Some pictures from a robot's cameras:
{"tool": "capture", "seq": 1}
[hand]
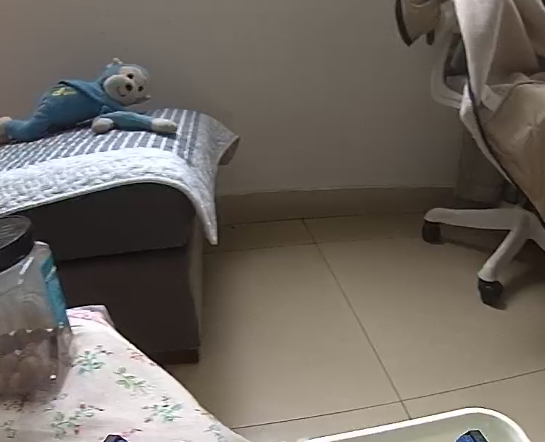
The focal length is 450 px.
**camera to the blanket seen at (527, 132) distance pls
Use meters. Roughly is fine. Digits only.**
0.7

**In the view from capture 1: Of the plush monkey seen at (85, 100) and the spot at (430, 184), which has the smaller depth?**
plush monkey seen at (85, 100)

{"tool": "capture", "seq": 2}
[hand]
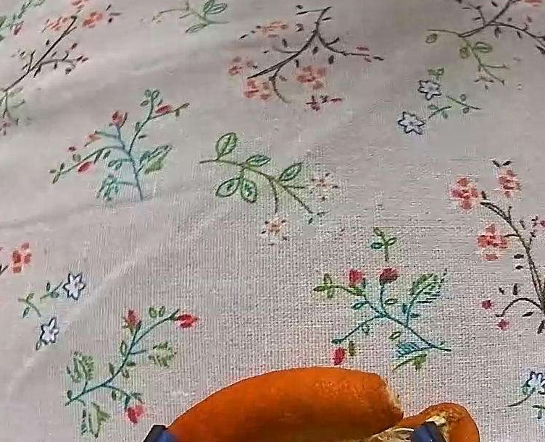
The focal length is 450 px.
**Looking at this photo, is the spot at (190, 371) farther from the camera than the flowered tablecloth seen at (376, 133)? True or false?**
False

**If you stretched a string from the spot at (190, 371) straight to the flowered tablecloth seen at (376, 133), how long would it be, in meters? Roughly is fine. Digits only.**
0.1

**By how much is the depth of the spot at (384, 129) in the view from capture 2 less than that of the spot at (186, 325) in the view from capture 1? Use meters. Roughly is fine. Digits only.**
0.6

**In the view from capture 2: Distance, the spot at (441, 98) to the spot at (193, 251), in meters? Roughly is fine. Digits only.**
0.1

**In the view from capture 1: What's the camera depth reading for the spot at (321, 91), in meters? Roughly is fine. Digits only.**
1.2

